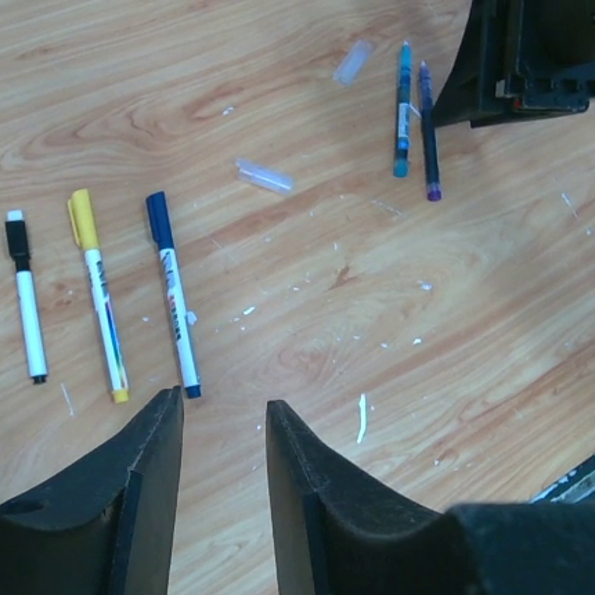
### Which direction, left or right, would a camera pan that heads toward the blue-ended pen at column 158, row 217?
Left

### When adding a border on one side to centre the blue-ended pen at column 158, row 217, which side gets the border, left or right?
Left

